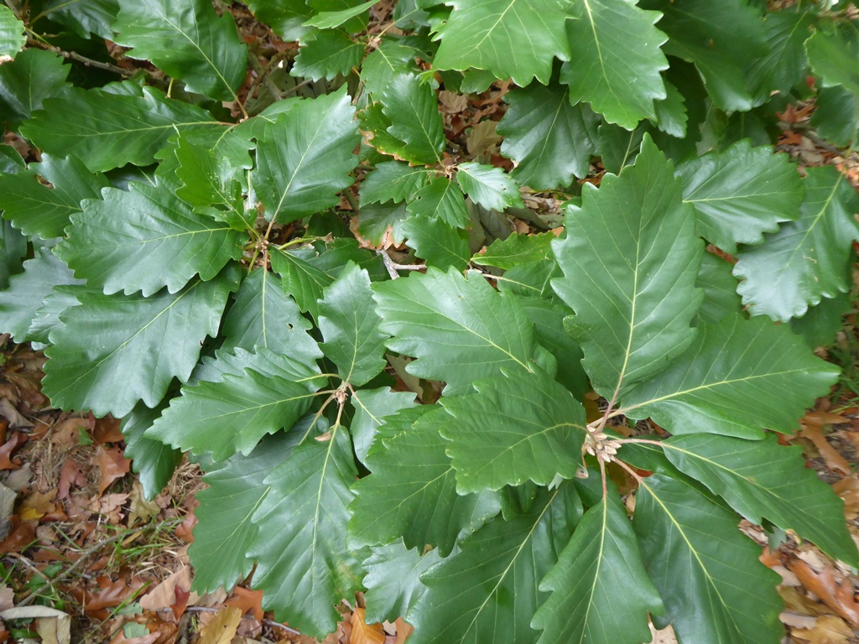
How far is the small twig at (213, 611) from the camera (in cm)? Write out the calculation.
Edges: (179, 624), (300, 632)
Actual size ≈ 15.0 cm
Apparent size = sqrt((300 - 179)^2 + (632 - 624)^2) = 121 px
Focal length ≈ 820 px
Distance = focal length * actual size / apparent size = 820 * 15.0 / 121 = 101.7 cm
